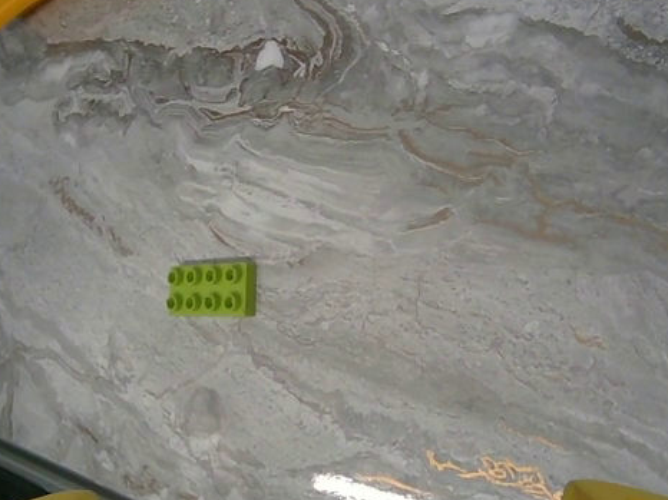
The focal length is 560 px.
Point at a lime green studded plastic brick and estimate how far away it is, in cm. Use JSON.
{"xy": [218, 288], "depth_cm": 33.3}
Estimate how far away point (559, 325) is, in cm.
23.8
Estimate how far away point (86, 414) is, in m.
0.41
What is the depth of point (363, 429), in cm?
28.7
